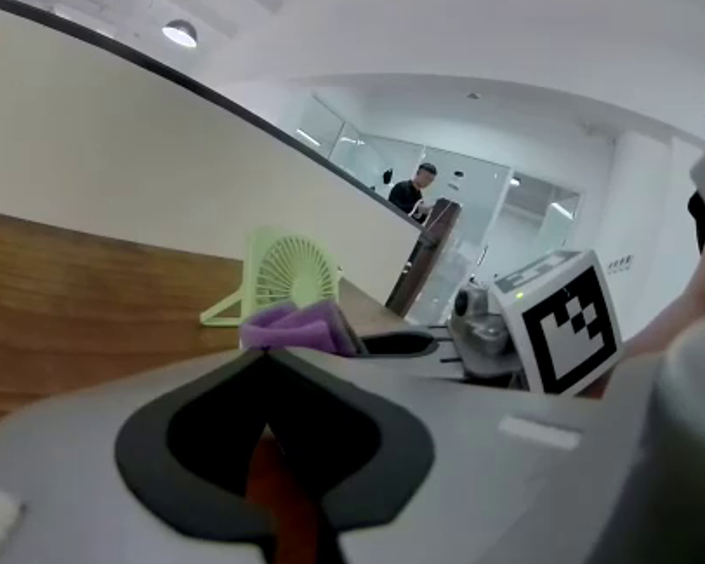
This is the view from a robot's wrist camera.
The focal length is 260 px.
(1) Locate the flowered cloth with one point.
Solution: I can't tell, because I don't see any flowered cloth.
(2) distance from camera to the spot at pixel (82,254)?
Solution: The z-distance from the camera to the spot at pixel (82,254) is 20.8 cm.
(3) How distant is the cloth at (299,327) from the spot at pixel (188,118)?
Solution: From the spot at pixel (188,118) to the cloth at (299,327) it is 34.3 cm.
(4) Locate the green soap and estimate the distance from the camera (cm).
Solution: I don't see any green soap in this image.
(5) The spot at pixel (294,16) and the spot at pixel (99,292): which of them is farther from the lens?
Solution: Depth comparison of the spot at pixel (294,16) and the spot at pixel (99,292): the farther is the spot at pixel (294,16).
(6) What's the depth to the fan?
Solution: Along the camera's viewing axis, the fan is 24.7 cm out.
